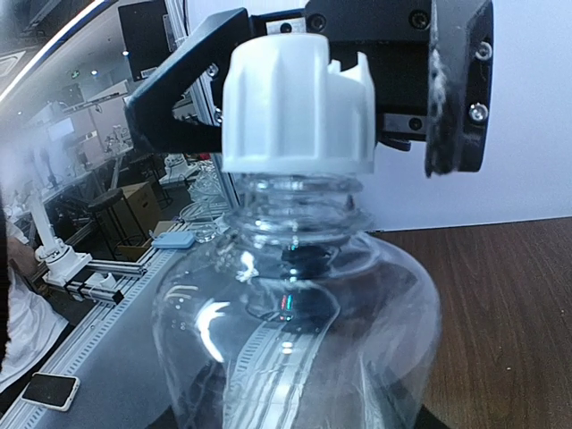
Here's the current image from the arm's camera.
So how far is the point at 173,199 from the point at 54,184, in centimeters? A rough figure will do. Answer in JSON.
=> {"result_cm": 136}
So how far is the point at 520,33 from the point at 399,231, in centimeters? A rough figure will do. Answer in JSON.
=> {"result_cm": 52}
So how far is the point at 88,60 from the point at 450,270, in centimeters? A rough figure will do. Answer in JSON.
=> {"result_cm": 473}
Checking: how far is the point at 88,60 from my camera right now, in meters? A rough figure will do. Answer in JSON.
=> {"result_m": 3.23}
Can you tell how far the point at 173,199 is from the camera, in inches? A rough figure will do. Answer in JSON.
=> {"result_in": 123}
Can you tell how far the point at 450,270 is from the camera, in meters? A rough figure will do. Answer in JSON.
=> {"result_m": 0.50}
